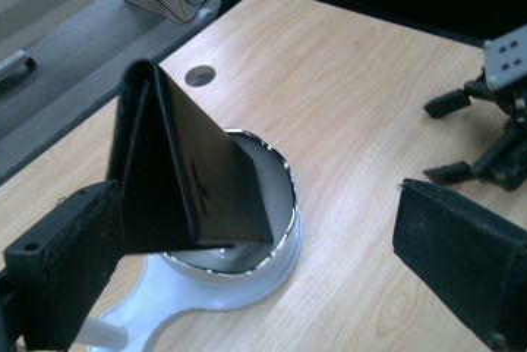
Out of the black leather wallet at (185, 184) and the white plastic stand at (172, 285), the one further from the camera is the white plastic stand.
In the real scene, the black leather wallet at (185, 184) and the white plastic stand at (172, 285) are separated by 8.1 inches, point to point.
